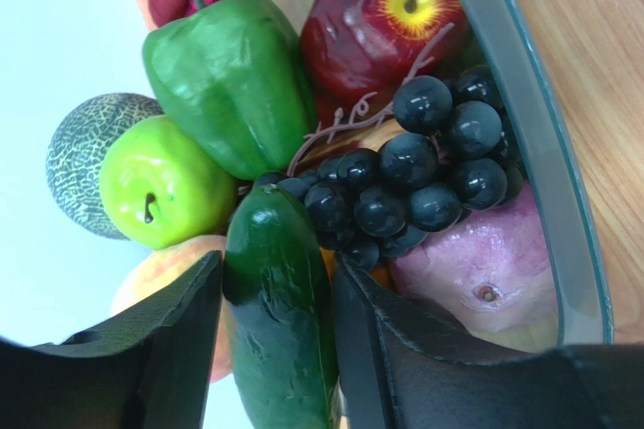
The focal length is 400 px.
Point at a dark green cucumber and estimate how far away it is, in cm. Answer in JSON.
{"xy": [278, 343], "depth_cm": 13.4}
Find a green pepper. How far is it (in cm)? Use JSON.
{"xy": [237, 82], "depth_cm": 18.3}
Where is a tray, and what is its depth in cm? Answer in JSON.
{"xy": [545, 146], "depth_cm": 11.7}
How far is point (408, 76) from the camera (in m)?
0.163
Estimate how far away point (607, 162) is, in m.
0.171
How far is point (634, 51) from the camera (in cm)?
15.5
